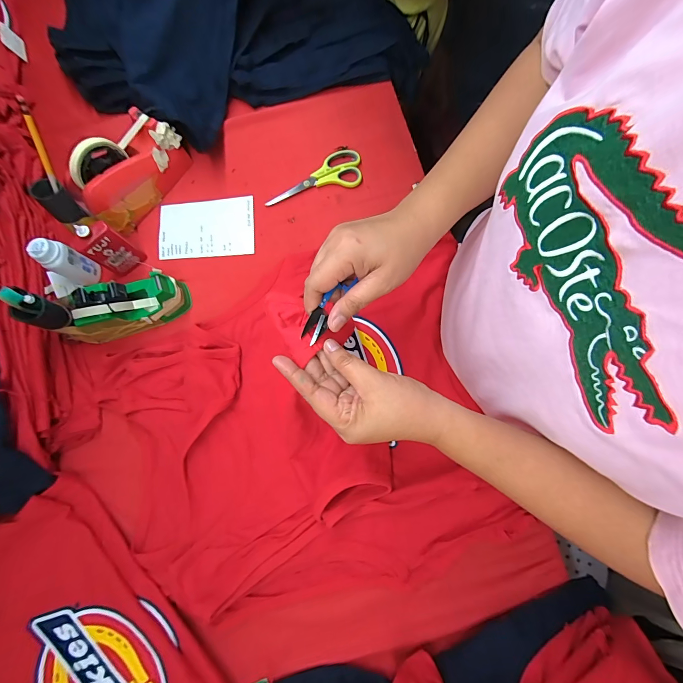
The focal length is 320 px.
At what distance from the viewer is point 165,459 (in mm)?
491

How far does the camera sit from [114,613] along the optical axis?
43.7 cm

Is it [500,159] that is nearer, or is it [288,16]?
[500,159]

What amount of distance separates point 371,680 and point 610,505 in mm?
409

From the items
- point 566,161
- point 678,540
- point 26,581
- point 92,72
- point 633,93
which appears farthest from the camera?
point 92,72

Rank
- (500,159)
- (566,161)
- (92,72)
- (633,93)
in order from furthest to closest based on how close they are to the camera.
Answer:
1. (92,72)
2. (500,159)
3. (566,161)
4. (633,93)

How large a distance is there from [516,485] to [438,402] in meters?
0.098

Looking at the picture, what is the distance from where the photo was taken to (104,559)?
458 mm

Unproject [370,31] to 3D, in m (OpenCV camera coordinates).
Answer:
(0.056, -0.609, 0.633)

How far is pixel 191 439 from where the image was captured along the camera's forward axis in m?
0.477

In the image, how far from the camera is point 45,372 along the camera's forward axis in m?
0.483

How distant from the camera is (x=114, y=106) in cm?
60.6

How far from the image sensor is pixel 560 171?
214mm

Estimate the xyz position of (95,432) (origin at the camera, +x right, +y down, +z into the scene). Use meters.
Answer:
(-0.387, 0.143, 0.507)

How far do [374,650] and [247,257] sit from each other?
0.621m

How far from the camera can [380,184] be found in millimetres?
584

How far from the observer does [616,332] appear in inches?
7.74

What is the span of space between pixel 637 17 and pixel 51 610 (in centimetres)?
81.2

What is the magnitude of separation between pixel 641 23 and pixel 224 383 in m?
0.523

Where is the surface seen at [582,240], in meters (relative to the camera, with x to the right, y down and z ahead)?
(0.155, -0.065, 0.207)

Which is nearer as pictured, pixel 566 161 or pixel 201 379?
pixel 566 161

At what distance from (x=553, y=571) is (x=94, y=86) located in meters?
1.102

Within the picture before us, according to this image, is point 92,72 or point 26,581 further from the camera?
point 92,72
